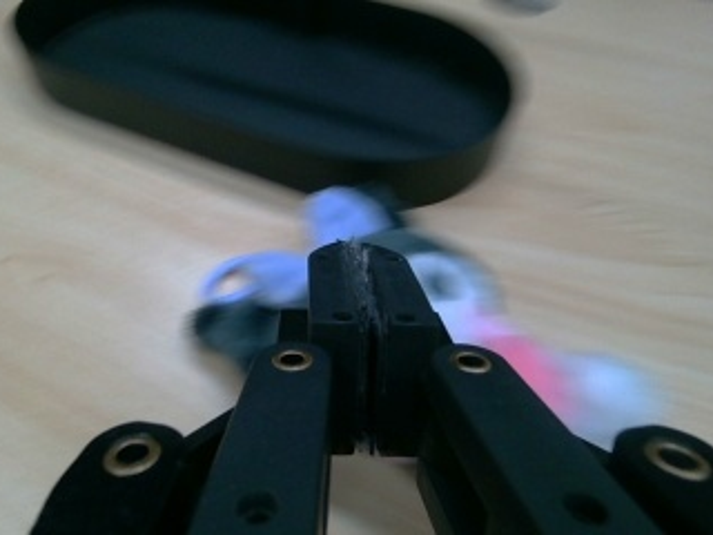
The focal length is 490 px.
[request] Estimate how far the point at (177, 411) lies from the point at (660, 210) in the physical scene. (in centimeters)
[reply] about 23.3 centimeters
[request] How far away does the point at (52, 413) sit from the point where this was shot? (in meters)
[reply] about 0.150 meters
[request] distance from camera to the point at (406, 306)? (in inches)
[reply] about 3.4 inches
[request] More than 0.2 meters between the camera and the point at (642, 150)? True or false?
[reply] true
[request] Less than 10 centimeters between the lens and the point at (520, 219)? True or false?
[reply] false
